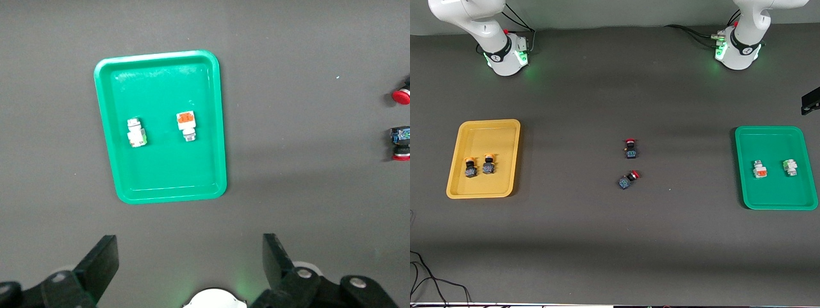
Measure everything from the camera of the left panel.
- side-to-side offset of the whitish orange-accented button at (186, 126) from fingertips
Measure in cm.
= 3.6 to the left
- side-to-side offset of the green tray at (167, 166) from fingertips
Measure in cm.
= 8.5 to the left
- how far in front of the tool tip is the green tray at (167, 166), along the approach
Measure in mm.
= 436
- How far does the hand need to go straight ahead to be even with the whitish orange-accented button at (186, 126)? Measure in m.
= 0.387
